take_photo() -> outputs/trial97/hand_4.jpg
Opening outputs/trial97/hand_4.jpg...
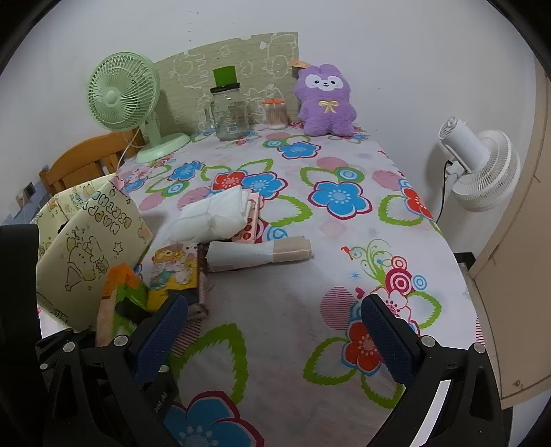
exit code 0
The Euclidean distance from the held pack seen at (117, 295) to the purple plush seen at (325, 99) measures 49.6 centimeters.
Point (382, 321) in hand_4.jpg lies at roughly 8.3 centimeters from the camera.
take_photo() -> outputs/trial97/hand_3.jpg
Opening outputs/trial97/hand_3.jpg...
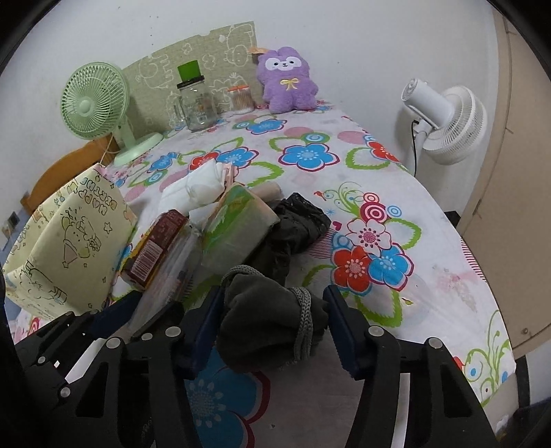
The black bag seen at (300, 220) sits 15.1 centimeters from the camera.
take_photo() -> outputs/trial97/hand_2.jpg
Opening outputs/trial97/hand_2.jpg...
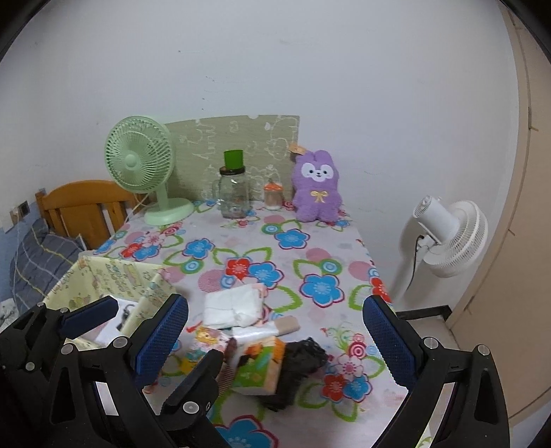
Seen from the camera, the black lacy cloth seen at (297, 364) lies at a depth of 21.0 centimeters.
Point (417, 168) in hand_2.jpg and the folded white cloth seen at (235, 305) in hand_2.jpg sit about 73.4 centimeters from each other.
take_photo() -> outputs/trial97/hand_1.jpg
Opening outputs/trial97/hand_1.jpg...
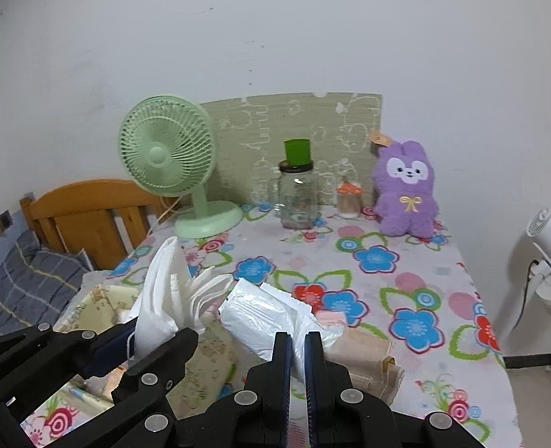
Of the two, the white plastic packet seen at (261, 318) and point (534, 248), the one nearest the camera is the white plastic packet seen at (261, 318).
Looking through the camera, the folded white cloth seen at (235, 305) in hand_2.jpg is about 28.7 centimeters away.
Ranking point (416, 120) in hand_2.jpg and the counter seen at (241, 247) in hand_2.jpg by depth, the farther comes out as point (416, 120) in hand_2.jpg.
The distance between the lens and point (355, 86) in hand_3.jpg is 50.6 centimeters.
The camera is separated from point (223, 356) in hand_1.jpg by 28.1 centimeters.
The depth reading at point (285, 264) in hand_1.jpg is 49.6 centimeters.
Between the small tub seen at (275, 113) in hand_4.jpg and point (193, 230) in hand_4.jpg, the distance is 41.3 centimeters.
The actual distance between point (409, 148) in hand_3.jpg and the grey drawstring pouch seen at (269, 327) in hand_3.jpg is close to 87.2 centimeters.
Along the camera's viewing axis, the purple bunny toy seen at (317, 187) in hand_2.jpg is 56.9 centimeters out.
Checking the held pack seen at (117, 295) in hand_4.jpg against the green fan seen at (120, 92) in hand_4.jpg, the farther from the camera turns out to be the green fan.
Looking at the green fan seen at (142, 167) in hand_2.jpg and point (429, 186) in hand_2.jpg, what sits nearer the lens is the green fan seen at (142, 167) in hand_2.jpg.
